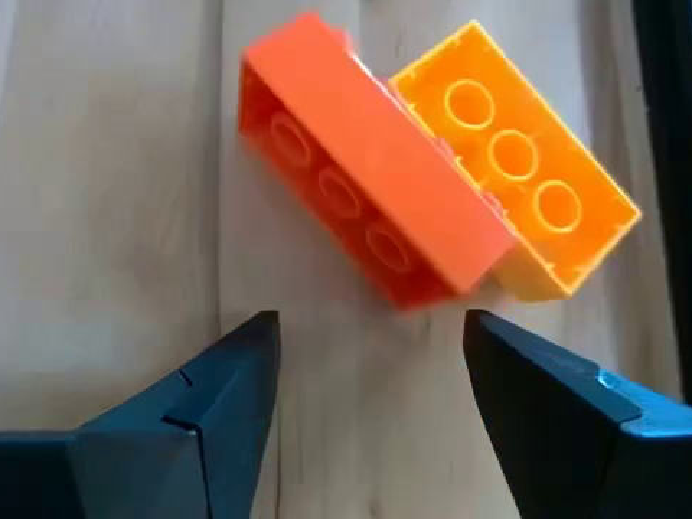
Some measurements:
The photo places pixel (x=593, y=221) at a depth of 0.11m.
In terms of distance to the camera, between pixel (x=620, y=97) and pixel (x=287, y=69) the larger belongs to pixel (x=620, y=97).
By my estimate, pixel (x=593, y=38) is 0.15m from the camera.
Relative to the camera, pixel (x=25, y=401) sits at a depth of 0.09m.
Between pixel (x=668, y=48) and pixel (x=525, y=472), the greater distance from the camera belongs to pixel (x=668, y=48).
